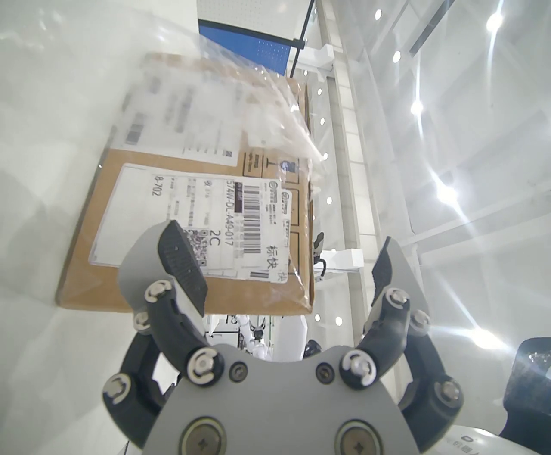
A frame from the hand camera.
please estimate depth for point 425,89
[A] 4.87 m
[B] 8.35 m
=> A
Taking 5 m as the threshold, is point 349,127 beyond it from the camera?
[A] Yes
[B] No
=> A
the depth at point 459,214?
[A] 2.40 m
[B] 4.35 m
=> B
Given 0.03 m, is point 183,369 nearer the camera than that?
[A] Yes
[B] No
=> B
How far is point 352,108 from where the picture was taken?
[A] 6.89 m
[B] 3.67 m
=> A
